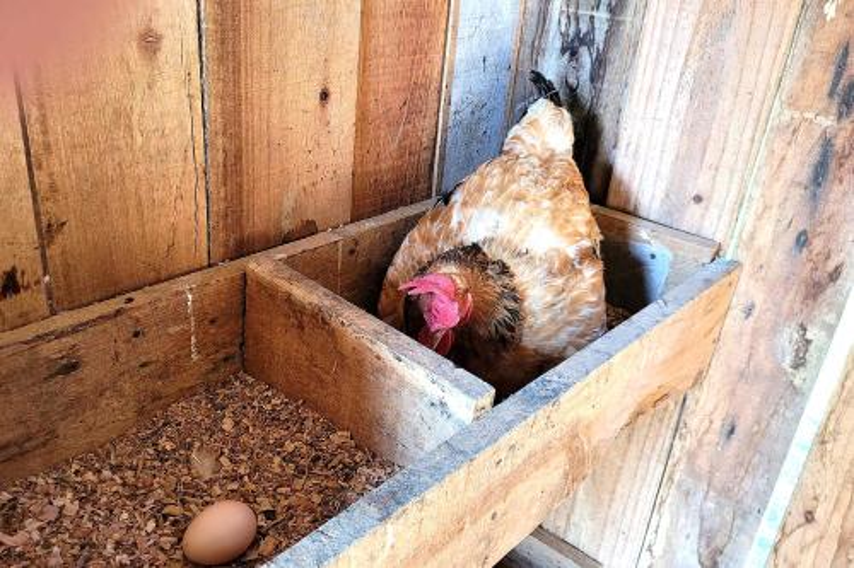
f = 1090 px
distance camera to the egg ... 82 centimetres.
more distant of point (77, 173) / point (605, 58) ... Point (605, 58).
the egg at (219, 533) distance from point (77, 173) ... 30 centimetres.
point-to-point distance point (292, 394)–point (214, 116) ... 25 centimetres.
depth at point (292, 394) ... 97 centimetres.
